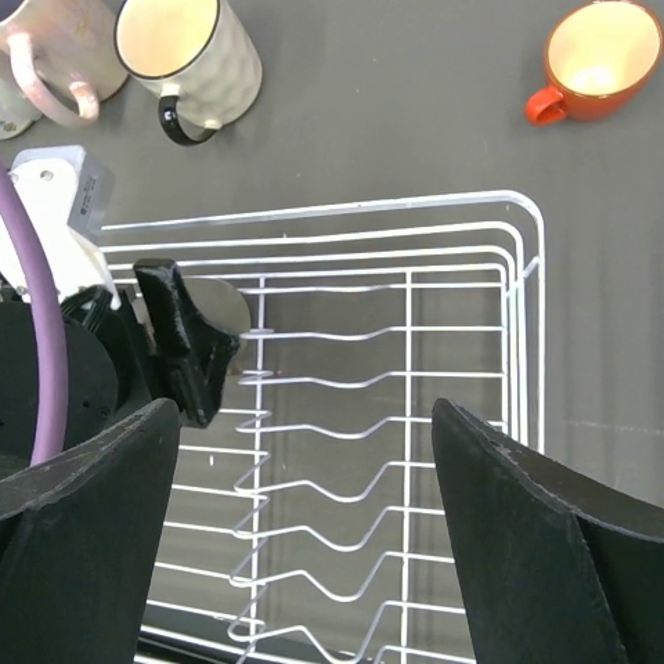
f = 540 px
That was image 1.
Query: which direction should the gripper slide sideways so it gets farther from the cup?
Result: left
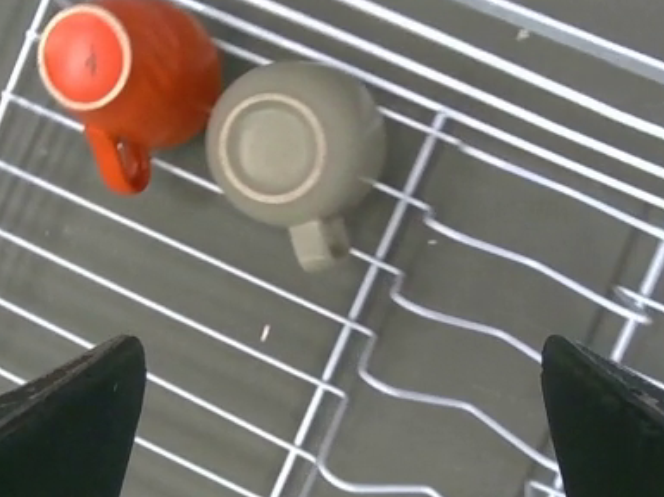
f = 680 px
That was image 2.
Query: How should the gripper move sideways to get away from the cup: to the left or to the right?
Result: right
